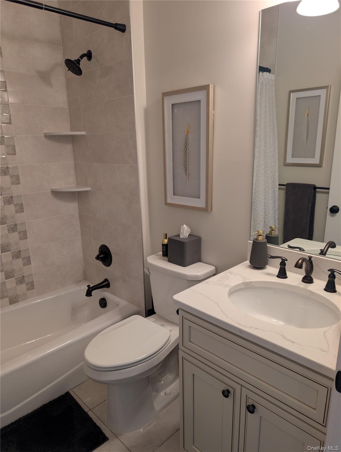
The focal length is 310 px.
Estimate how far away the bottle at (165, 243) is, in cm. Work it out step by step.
Endpoints: (165, 232), (164, 257)
Real size ≈ 15.1 cm
Size in pixels = √((165 − 164)² + (257 − 232)²) = 25 px
Distance from the camera = focal length × real size / size in pixels = 310 × 15.1 / 25 = 187.2 cm
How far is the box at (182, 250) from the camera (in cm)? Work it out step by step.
Endpoints: (167, 250), (201, 250)
Real size ≈ 19.4 cm
Size in pixels = 201 − 167 = 34 px
Distance from the camera = focal length × real size / size in pixels = 310 × 19.4 / 34 = 176.9 cm
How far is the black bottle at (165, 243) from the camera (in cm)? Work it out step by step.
Endpoints: (165, 233), (164, 257)
Real size ≈ 15.1 cm
Size in pixels = √((165 − 164)² + (257 − 233)²) = 24 px
Distance from the camera = focal length × real size / size in pixels = 310 × 15.1 / 24 = 195.0 cm
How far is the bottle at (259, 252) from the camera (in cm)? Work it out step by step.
Endpoints: (260, 230), (258, 269)
Real size ≈ 18.5 cm
Size in pixels = √((260 − 258)² + (269 − 230)²) = 39 px
Distance from the camera = focal length × real size / size in pixels = 310 × 18.5 / 39 = 147.1 cm
